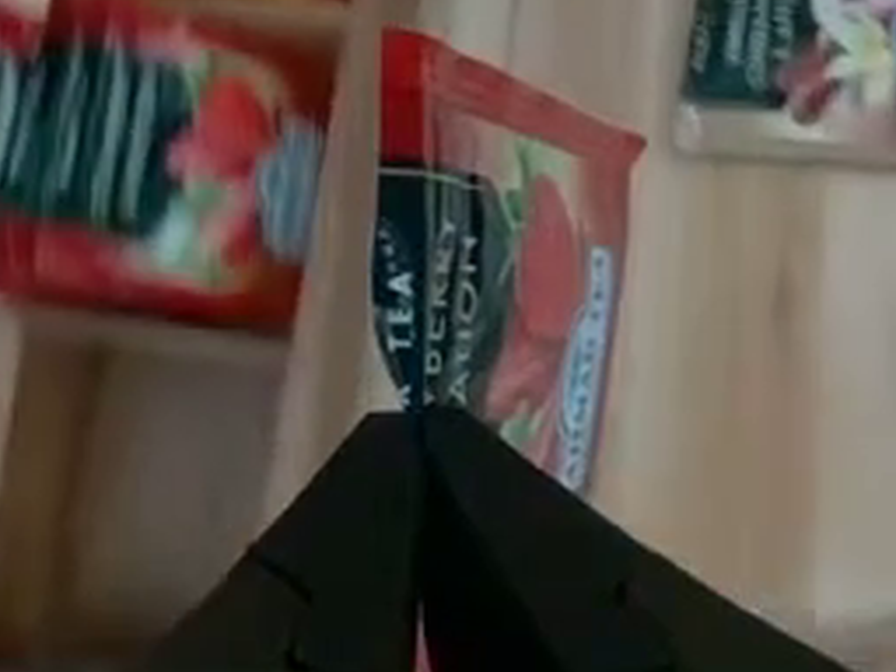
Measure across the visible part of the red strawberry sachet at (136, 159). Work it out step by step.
Real size ≈ 6.8 cm
Endpoints: (114, 310), (159, 8)
Apparent size = √((159 − 114)² + (310 − 8)²) = 305 px
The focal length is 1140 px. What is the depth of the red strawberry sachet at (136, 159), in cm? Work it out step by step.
Depth = focal length × real size / apparent size = 1140 × 6.8 / 305 = 25.4 cm
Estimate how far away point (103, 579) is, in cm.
28.7
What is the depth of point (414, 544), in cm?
7.9
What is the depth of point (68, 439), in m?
0.29
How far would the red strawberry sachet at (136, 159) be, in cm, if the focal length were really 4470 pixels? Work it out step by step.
Depth = focal length × real size / apparent size = 4470 × 6.8 / 305 = 99.7 cm
